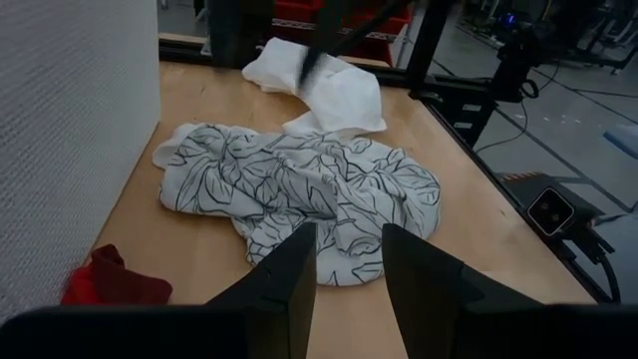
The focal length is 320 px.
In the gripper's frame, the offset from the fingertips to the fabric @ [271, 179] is 5.9 centimeters left, 4.9 centimeters down and 19.7 centimeters forward.
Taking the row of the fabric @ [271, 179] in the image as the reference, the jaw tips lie below it.
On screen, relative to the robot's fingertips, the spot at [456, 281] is lower.
